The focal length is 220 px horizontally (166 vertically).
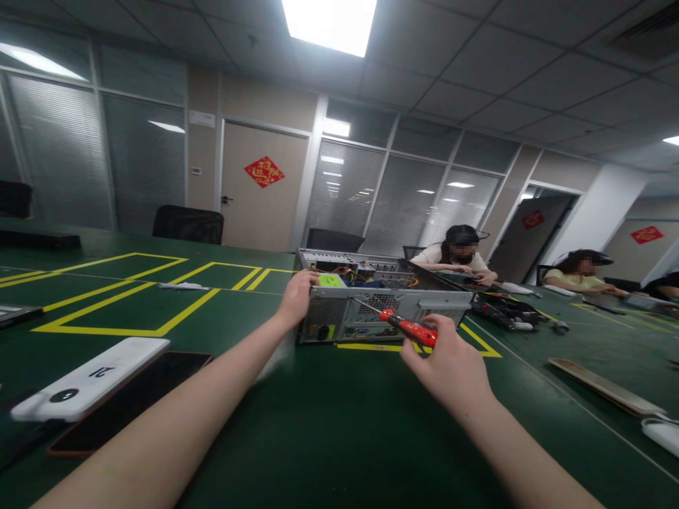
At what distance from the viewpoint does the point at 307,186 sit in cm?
289.8

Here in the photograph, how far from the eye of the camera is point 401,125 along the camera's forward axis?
2801 mm

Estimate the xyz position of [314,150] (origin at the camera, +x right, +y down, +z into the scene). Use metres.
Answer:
(-0.287, -1.625, 2.745)

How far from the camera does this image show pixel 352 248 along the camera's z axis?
1.765 m

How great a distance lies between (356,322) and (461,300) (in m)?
0.262

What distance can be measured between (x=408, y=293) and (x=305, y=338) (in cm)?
24.8

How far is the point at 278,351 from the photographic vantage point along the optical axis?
17.34 inches

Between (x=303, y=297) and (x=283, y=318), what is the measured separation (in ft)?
0.181

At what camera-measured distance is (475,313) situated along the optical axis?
2.323ft

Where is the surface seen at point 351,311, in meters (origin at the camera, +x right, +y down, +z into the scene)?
(0.024, 0.157, 0.453)

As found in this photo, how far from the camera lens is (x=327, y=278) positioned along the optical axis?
516mm

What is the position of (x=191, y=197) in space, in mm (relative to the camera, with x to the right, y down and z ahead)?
(-1725, -876, 2808)

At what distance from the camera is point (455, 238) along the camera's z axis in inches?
52.29

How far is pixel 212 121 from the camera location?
2.550m

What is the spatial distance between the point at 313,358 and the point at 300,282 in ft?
0.725

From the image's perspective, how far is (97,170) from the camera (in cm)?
248.1

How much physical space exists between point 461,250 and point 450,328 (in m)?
1.285

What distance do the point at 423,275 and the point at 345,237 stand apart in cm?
111.3
